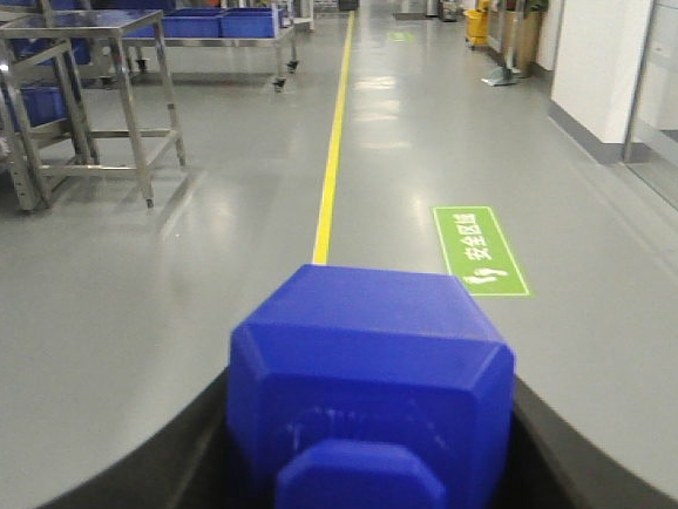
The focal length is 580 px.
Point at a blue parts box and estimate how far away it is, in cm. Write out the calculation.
Position in the image: (351, 354)
Edges: (227, 399), (508, 423)
Size in the image = √((508 - 227)² + (423 - 399)²) = 282 px
Physical size ≈ 4.4 cm
Depth = focal length · physical size / size in the image = 580 · 4.4 / 282 = 9.0 cm
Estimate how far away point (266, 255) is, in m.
2.29
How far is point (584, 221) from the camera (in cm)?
255.9
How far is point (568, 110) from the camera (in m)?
3.63
